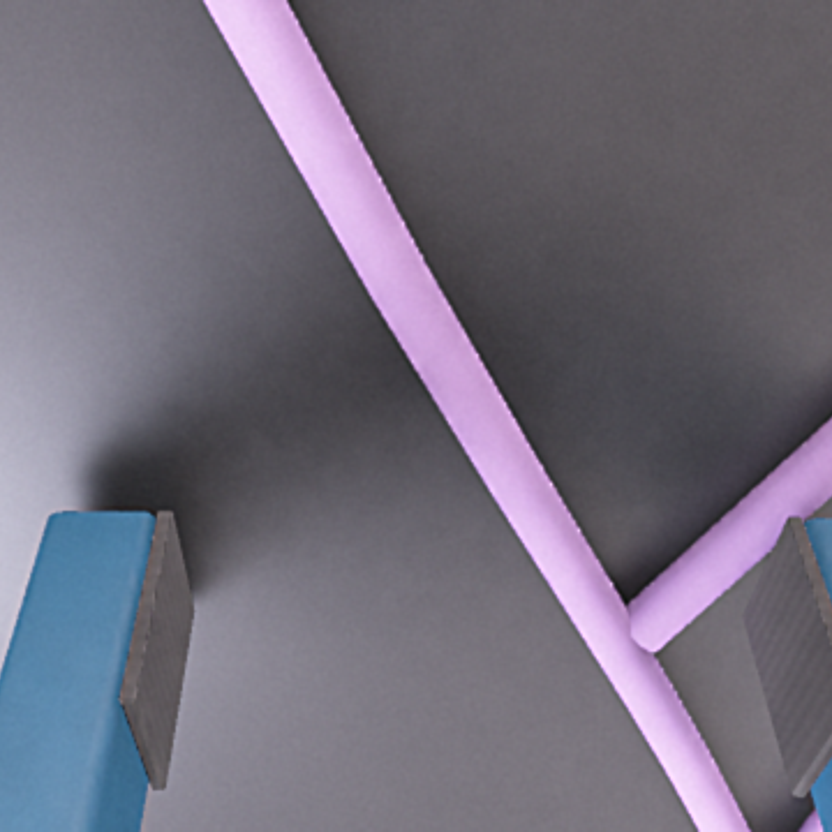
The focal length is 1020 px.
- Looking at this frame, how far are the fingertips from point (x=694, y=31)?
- 6.0 cm.
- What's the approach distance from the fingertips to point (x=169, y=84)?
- 2.0 cm.
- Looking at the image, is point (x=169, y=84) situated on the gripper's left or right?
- Left.
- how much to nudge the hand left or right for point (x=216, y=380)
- Left 2.8 cm.
